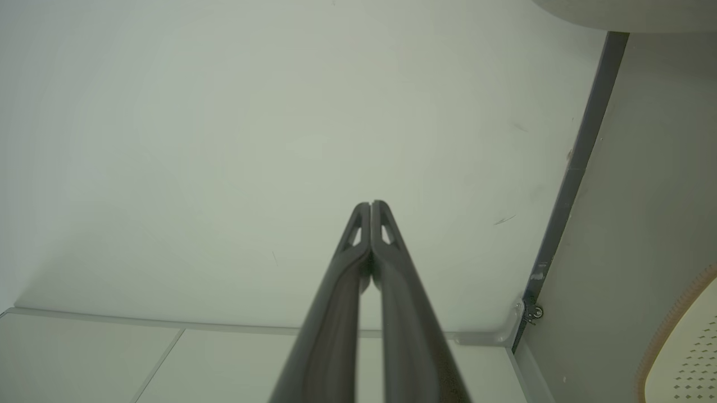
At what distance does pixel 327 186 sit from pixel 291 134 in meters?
0.16

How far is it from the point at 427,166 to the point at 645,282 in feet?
1.67

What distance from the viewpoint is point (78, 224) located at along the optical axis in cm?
81.8

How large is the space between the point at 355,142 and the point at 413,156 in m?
0.15

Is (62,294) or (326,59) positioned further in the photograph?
(62,294)

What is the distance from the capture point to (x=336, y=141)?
2.267 feet

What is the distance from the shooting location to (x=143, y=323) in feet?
3.22

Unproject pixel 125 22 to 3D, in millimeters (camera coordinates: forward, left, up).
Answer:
(575, 477, 368)

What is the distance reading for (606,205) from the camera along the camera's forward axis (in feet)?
2.07

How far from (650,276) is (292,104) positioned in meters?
0.82

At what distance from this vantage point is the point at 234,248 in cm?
83.9

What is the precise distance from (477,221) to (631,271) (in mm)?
341

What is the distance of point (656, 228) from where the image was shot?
51.0cm

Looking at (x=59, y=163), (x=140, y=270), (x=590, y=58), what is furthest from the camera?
(x=140, y=270)

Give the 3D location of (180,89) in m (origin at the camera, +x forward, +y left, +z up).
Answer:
(0.635, 0.398, 0.250)

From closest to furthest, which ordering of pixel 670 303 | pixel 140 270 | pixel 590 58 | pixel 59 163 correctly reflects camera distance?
pixel 670 303, pixel 590 58, pixel 59 163, pixel 140 270

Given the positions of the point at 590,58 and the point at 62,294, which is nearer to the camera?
the point at 590,58

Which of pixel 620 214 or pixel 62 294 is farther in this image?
pixel 62 294

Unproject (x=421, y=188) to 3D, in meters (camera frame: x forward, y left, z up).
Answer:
(0.744, -0.168, 0.034)

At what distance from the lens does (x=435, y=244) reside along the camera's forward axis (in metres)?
0.83

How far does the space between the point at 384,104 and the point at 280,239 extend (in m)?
0.47

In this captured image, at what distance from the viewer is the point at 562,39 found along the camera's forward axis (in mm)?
576

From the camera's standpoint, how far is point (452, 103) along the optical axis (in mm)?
642
